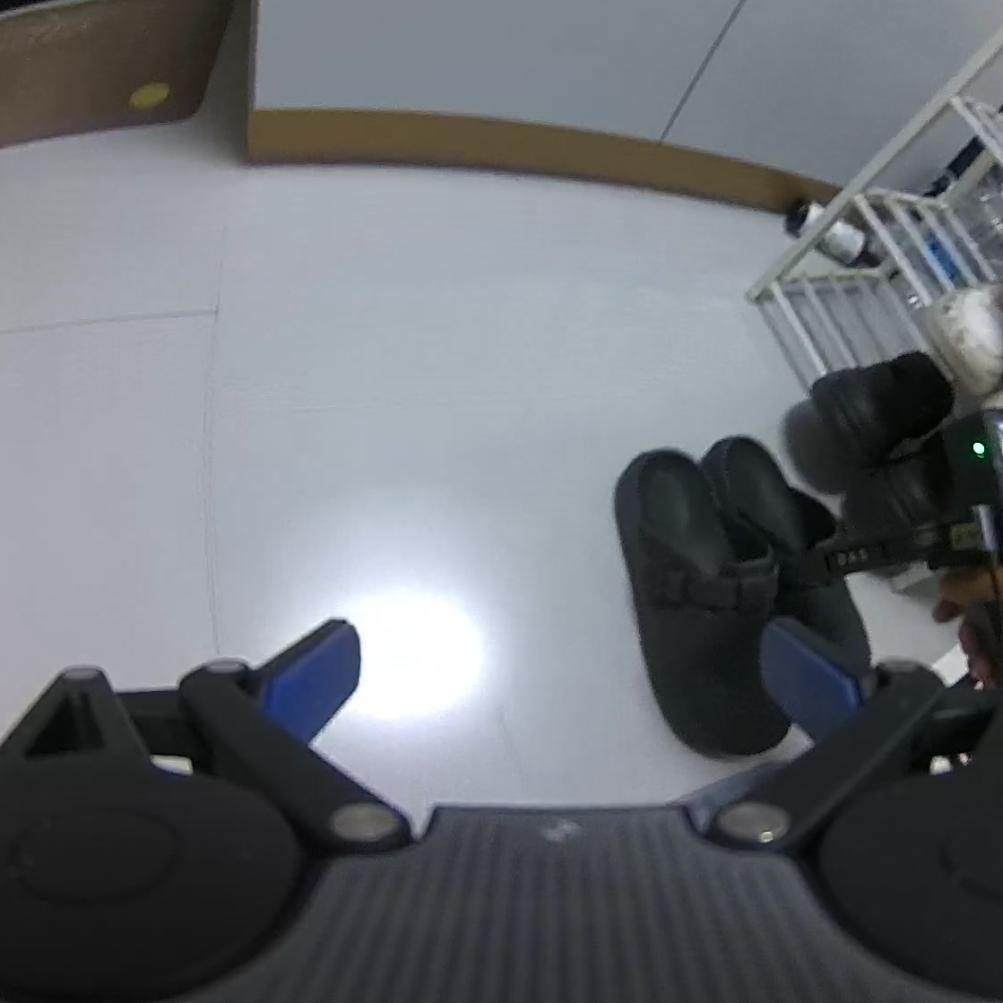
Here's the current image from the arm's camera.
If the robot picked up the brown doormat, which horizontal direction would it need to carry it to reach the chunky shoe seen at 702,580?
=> right
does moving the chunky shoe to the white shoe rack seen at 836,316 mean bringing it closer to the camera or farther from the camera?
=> farther
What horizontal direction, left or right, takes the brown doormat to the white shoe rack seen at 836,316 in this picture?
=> right
